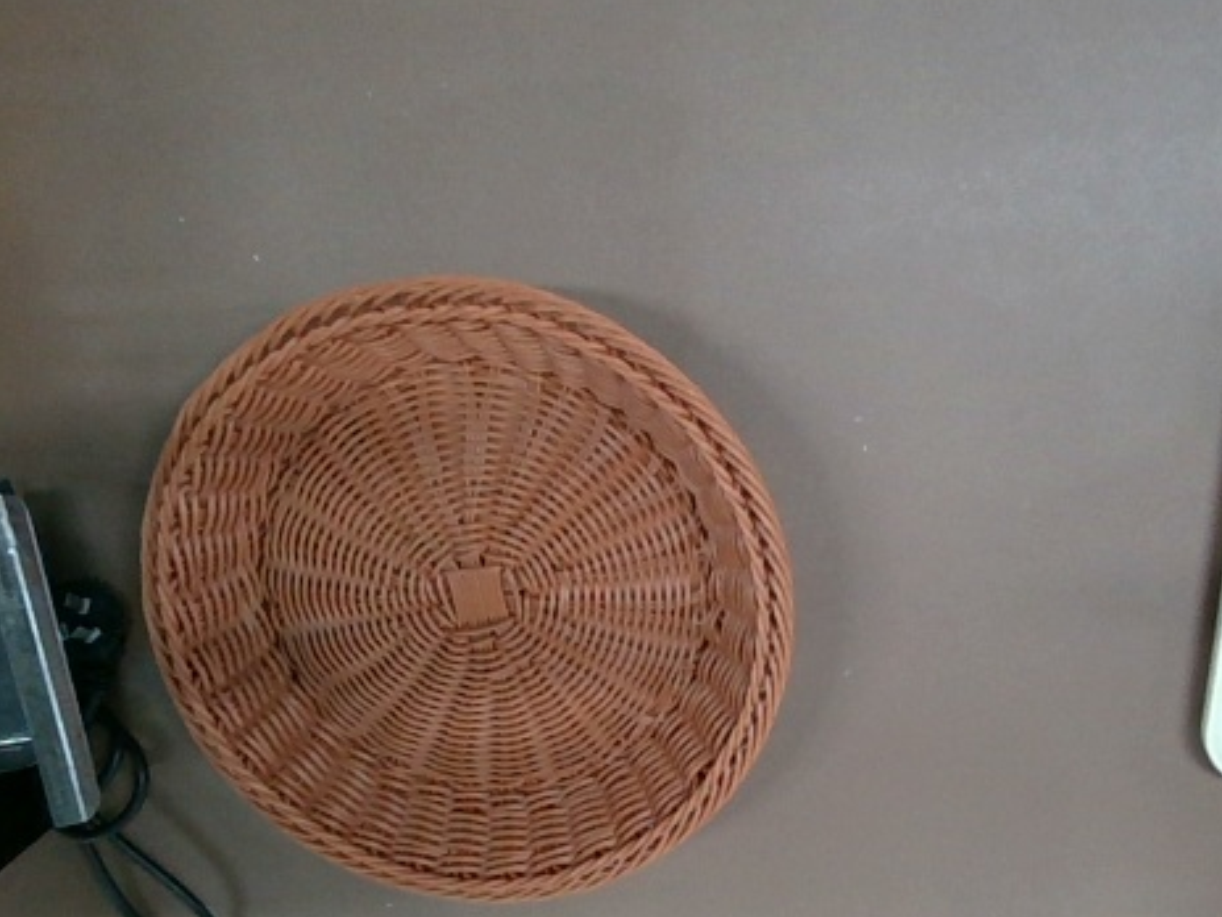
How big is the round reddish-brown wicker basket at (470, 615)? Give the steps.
True size ≈ 28.8 cm
Edges: (146, 588), (791, 588)
Size in pixels = 791 - 146 = 645 px
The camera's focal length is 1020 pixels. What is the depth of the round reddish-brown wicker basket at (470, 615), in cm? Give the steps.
Distance = focal length * true size / size in pixels = 1020 * 28.8 / 645 = 45.5 cm
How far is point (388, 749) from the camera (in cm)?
52.6
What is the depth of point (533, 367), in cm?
45.2
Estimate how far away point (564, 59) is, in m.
0.431
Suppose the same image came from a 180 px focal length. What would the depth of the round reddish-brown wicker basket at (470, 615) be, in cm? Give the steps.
Distance = focal length * true size / size in pixels = 180 * 28.8 / 645 = 8.0 cm
